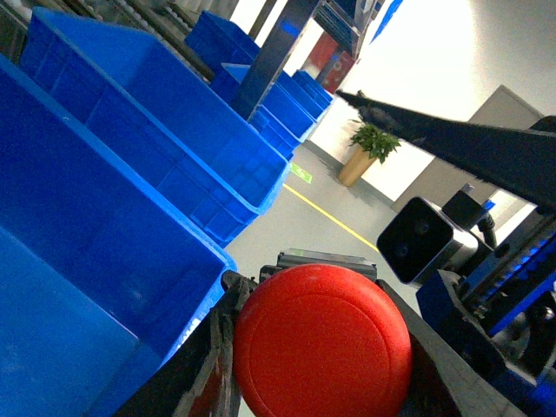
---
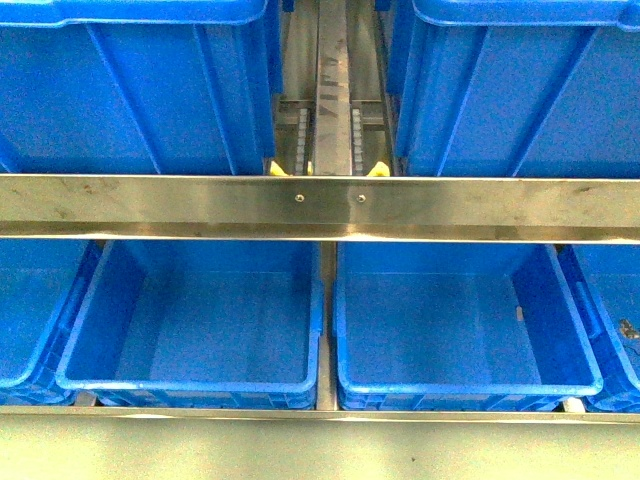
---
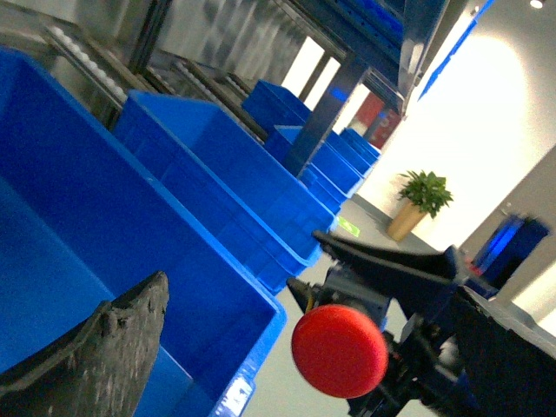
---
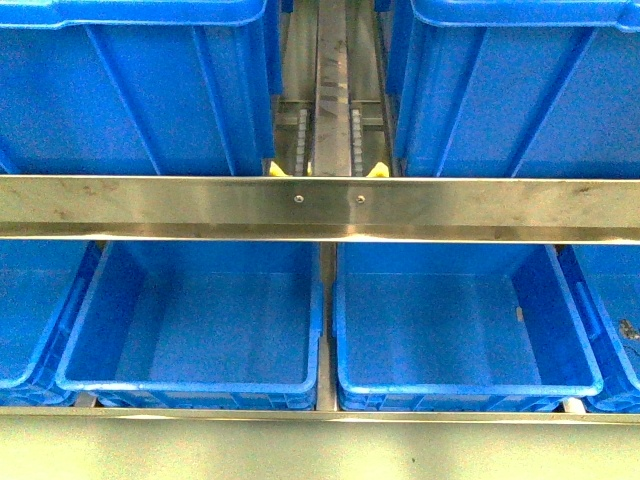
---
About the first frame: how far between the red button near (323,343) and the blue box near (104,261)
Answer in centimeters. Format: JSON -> {"result_cm": 39.0}
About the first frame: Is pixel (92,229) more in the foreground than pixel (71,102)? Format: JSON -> {"result": true}
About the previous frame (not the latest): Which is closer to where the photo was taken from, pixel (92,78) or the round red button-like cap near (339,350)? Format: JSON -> {"result": "round red button-like cap near (339,350)"}
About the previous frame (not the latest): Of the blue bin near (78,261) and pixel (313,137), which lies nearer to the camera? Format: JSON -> {"result": "blue bin near (78,261)"}
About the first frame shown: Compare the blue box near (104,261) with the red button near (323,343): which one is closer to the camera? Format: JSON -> {"result": "red button"}
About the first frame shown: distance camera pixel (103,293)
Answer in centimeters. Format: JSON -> {"result_cm": 41.1}
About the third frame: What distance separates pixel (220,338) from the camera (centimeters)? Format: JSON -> {"result_cm": 43.4}
